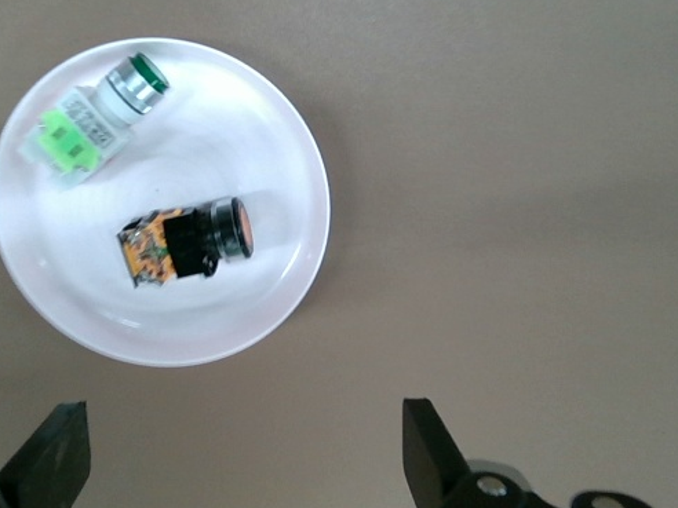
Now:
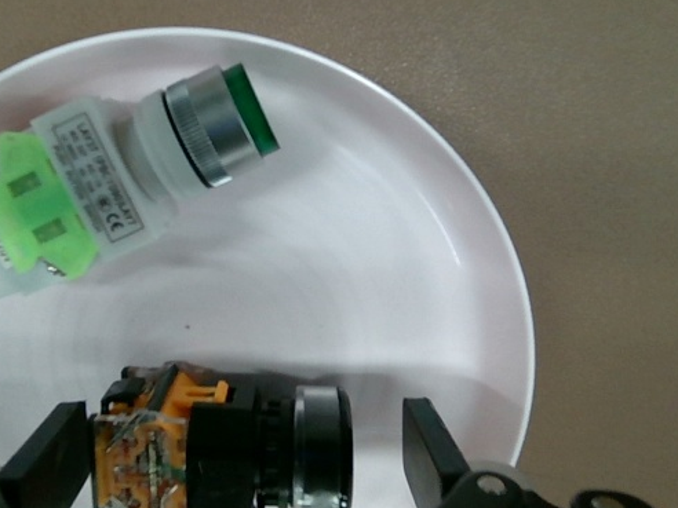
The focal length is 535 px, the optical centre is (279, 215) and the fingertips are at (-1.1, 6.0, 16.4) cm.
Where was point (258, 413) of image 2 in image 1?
[196, 217]
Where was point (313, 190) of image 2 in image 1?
[198, 105]
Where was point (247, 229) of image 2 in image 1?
[171, 132]
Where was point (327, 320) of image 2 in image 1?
[225, 169]
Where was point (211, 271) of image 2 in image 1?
[160, 159]
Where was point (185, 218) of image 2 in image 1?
[138, 133]
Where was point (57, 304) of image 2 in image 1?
[91, 193]
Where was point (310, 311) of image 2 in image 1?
[215, 167]
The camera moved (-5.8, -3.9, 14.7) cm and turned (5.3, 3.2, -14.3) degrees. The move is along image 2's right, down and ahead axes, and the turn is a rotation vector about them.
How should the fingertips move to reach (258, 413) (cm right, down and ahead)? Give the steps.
Match in image 1: (196, 217)
Lens distortion: small
Corrected for the turn = (196, 217) rotated by (-5.3, -3.2, 14.3) degrees = (161, 242)
Disparity in y = 242 - 413 = -171 px
Pixels from centre = 242 - 215 = 27 px
Depth = (focal length * move down - pixels from centre * move ahead) / disparity = (535 * (-3.9) - 27 * 14.7) / (-171) = (-2086.5 - 396.9) / (-171) = -2483.4 / (-171) = 14.5 cm
Right of the camera = (x - centre x) * depth / focal length = (258 - 279) * 14.5 / 535 = -0.6 cm
Down from the camera = (y - centre y) * depth / focal length = (413 - 215) * 14.5 / 535 = 5.4 cm
Offset = (right, down, depth) - fingertips = (-0.6, 5.4, 14.5) - (-1.1, 6.0, 16.4) = (0.5, -0.6, -1.9) cm
Between the fingers? yes
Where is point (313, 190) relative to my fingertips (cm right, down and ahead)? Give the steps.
Match in image 1: (198, 105)
Lens distortion: small
Corrected for the turn = (198, 105) rotated by (-5.3, -3.2, 14.3) degrees = (192, 134)
Disparity in x = 192 - 313 = -121 px
Pixels from centre = 192 - 279 = -87 px
Depth = (focal length * move right - pixels from centre * move ahead) / disparity = (535 * (-5.8) - (-87) * 14.7) / (-121) = (-3103 - (-1278.9)) / (-121) = -1824.1 / (-121) = 15.1 cm
Right of the camera = (x - centre x) * depth / focal length = (313 - 279) * 15.1 / 535 = 1.0 cm
Down from the camera = (y - centre y) * depth / focal length = (190 - 215) * 15.1 / 535 = -0.7 cm
Offset = (right, down, depth) - fingertips = (1.0, -0.7, 15.1) - (-1.1, 6.0, 16.4) = (2.1, -6.7, -1.3) cm
Between the fingers? no
